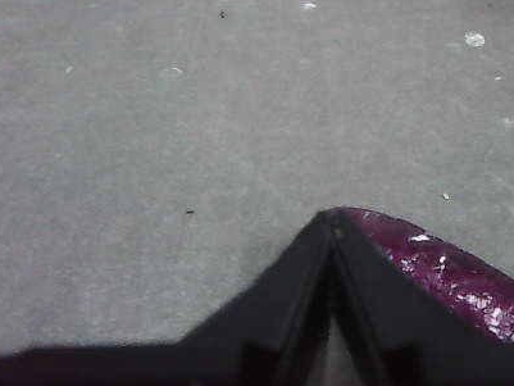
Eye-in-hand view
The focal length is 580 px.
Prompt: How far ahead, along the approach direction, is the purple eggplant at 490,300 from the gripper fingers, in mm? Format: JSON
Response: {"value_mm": 65}

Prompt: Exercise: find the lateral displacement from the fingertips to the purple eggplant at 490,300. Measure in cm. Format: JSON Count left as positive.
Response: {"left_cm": -5.6}

